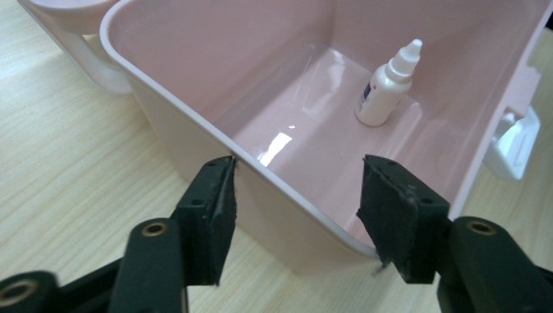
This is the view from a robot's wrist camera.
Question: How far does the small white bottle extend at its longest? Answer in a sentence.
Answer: I'd guess 7.9 centimeters.

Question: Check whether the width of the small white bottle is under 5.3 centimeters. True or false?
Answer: True.

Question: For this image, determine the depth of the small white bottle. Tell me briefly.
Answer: Close to 22.1 centimeters.

